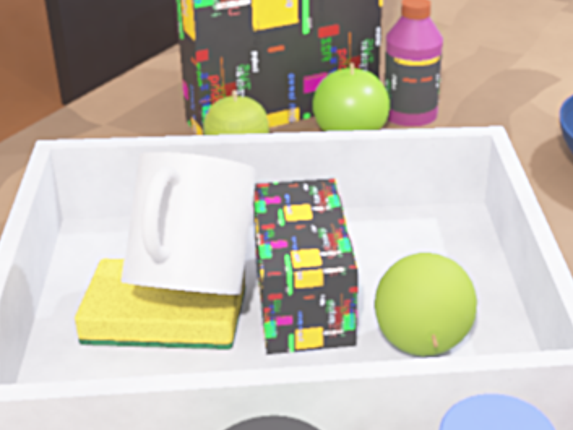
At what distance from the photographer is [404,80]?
3.130ft

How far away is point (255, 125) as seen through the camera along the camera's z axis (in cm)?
90.6

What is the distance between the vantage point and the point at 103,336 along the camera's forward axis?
711 millimetres

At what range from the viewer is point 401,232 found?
0.823 metres

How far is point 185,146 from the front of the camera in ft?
2.675

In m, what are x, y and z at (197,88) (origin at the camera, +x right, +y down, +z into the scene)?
(-0.086, -0.123, 0.932)

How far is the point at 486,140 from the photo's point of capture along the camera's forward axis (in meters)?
0.821

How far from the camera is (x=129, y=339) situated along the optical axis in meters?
0.711

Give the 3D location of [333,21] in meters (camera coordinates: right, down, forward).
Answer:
(0.047, -0.195, 0.951)

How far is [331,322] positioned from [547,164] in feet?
1.126

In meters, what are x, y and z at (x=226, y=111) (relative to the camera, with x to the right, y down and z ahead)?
(-0.056, -0.098, 0.904)

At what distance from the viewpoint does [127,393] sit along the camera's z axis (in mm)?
578

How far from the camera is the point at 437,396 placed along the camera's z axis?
592 mm
